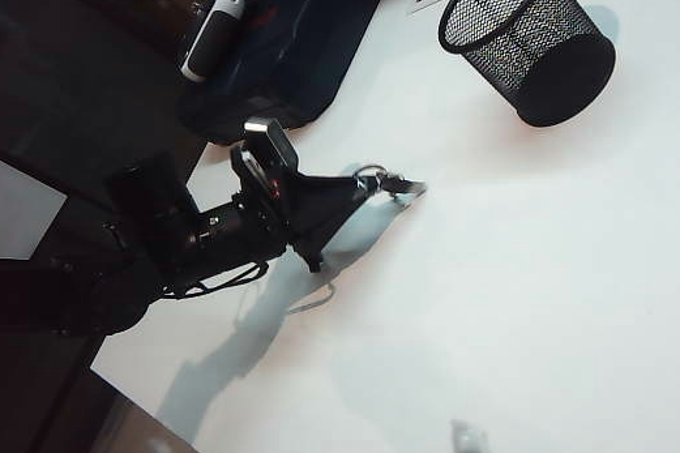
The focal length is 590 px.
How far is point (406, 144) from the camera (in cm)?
58.9
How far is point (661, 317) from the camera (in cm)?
31.8
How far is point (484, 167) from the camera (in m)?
0.485
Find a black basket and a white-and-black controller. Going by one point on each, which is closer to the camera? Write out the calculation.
Black basket: at (512, 18), depth ≈ 38.2 cm
White-and-black controller: at (210, 34), depth ≈ 86.3 cm
Compare the depths: 38.2 < 86.3
Closer: black basket
